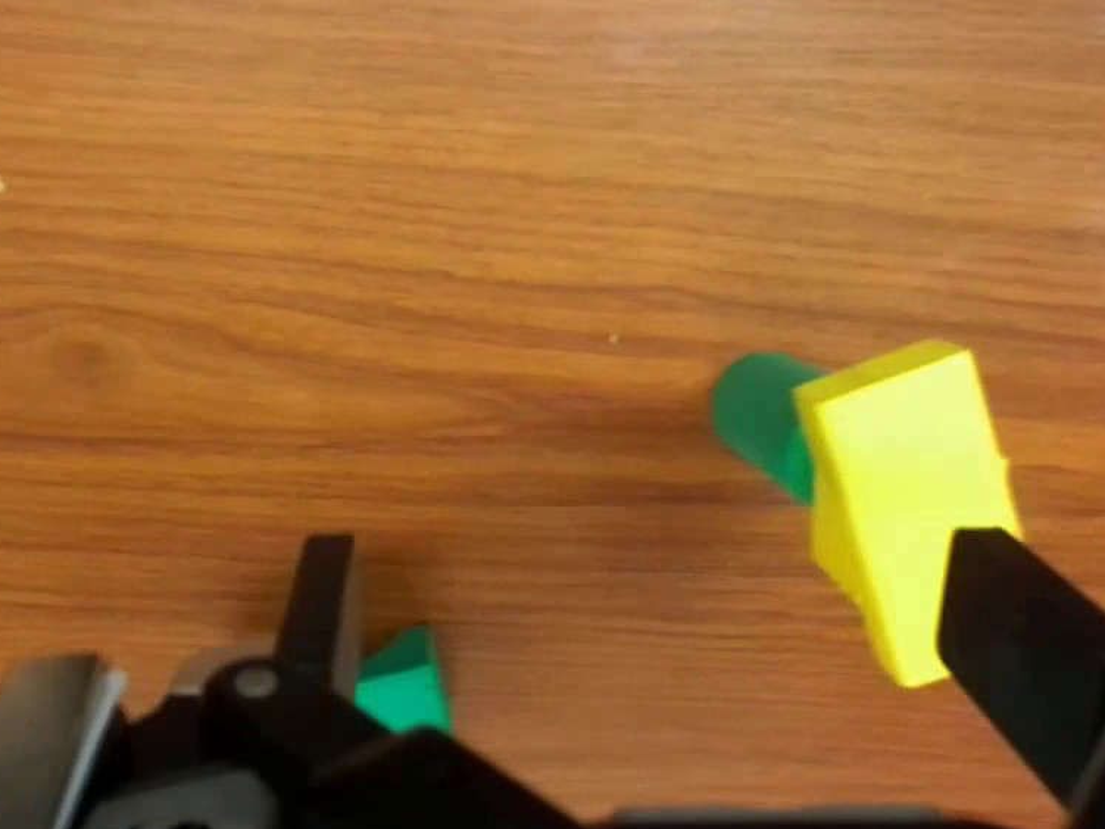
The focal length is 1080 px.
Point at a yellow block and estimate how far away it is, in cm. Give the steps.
Pixel: (893, 415)
Opposite edges: (812, 549), (1007, 486)
Span in the image = √((1007 - 812)² + (549 - 486)²) = 205 px
Physical span ≈ 3.9 cm
Distance = focal length · physical span / span in the image = 1080 · 3.9 / 205 = 20.5 cm
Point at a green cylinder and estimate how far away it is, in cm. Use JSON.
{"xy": [757, 415], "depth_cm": 26.4}
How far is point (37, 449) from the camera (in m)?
0.299
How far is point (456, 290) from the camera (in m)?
0.294
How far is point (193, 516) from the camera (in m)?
0.305
